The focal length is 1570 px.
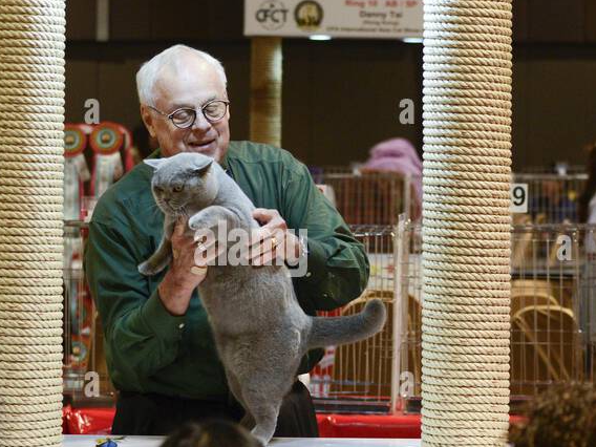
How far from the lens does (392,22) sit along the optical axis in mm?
11009

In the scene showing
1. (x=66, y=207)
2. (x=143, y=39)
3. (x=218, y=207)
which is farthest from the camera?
(x=143, y=39)

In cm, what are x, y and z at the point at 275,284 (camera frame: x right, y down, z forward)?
(-4, 12, 301)

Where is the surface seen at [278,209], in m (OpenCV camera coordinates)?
(-0.04, -0.03, 3.29)

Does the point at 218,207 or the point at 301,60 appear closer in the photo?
the point at 218,207

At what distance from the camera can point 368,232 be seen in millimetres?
4923

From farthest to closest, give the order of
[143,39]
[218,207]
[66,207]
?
[143,39] → [66,207] → [218,207]

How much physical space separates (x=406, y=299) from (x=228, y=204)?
2160mm

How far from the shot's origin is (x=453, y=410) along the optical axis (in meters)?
3.19

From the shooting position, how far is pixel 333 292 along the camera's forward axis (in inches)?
126

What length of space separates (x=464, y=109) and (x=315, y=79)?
10298 millimetres

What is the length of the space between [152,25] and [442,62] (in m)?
10.1

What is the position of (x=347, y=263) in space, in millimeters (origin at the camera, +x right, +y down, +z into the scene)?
(101, 82, 3180)

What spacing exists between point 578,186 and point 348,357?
21.2 ft

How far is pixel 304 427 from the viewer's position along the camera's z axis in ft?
11.3

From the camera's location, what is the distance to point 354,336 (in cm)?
316

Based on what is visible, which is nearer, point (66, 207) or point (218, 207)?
point (218, 207)

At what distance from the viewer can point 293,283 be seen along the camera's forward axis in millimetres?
3204

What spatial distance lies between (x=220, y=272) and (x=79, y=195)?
3927 mm

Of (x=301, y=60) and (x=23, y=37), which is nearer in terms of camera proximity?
(x=23, y=37)

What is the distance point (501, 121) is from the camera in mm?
3217

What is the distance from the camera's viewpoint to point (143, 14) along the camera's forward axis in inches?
514

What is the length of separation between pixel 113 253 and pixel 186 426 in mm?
1263
